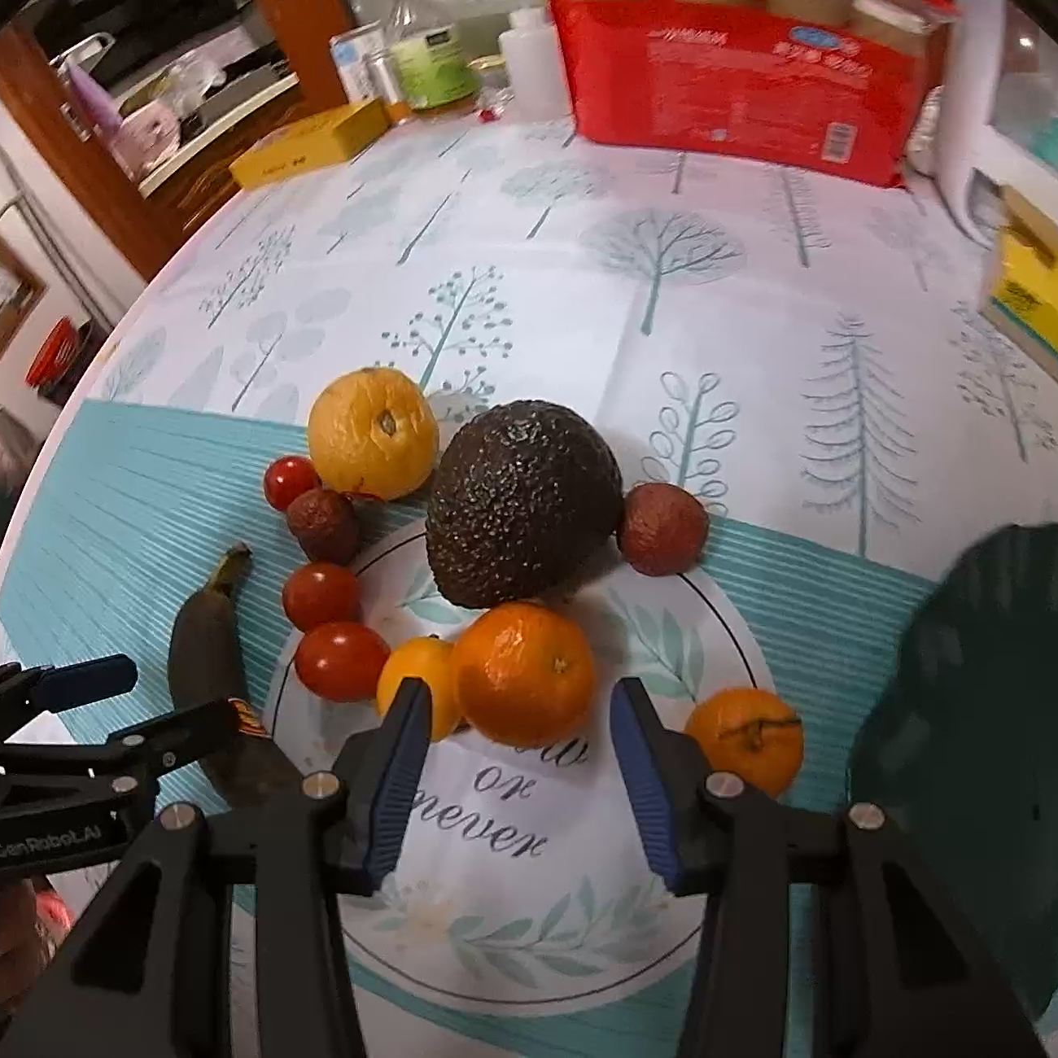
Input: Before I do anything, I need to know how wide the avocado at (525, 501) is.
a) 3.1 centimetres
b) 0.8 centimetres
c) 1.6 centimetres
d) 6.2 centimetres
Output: d
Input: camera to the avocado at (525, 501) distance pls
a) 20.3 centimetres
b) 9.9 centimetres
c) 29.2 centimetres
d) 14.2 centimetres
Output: d
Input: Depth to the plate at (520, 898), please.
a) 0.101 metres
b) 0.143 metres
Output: b
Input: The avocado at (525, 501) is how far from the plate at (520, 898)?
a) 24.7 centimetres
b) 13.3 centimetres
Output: b
